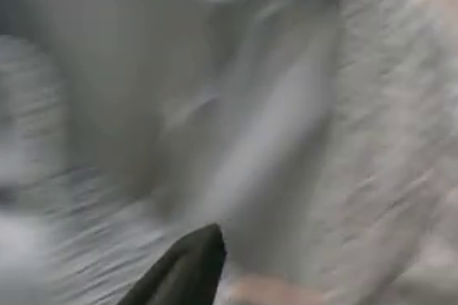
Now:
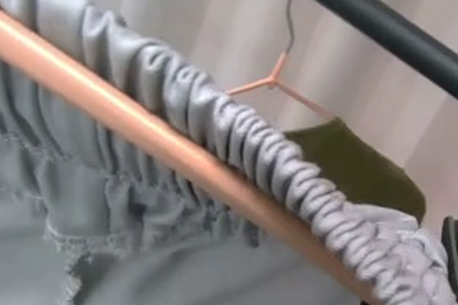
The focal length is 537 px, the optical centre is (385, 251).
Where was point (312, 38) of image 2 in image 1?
out of view
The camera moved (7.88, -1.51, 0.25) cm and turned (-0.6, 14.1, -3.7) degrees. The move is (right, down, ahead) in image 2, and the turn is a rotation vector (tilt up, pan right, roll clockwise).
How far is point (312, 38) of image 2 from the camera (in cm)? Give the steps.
In image 1: out of view, so can't triangulate
Estimated depth ≈ 105.3 cm
